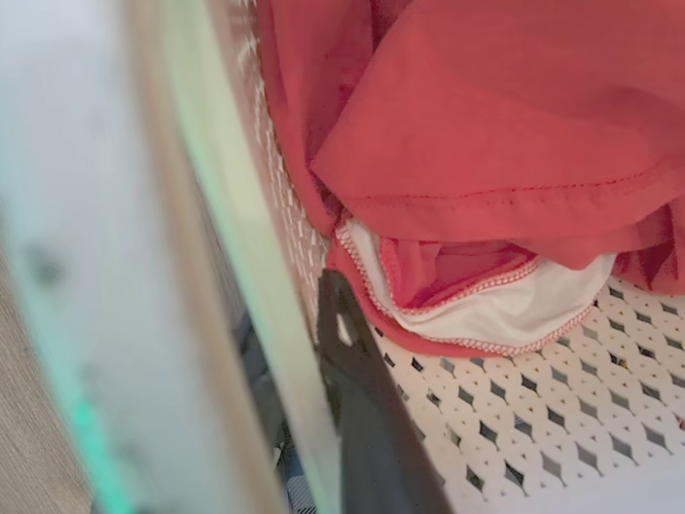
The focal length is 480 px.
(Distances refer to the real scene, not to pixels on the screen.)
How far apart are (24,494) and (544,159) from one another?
1.917 ft

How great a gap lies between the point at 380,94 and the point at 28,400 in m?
0.468

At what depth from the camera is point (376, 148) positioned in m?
0.135

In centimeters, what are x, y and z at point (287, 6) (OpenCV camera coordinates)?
(-1.5, -6.9, 12.5)

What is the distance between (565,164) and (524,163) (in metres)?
0.012

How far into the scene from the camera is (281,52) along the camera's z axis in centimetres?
12.8

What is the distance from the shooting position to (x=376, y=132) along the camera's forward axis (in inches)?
5.23

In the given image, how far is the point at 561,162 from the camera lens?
0.451 ft

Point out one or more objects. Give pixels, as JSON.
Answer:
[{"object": "wall", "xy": [621, 413]}]

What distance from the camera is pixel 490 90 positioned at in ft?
0.410

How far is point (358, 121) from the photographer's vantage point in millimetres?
132

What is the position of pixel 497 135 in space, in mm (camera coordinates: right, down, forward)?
(43, -34, 133)

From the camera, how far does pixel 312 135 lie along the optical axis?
14.4cm

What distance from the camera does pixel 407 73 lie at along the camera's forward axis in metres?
0.123
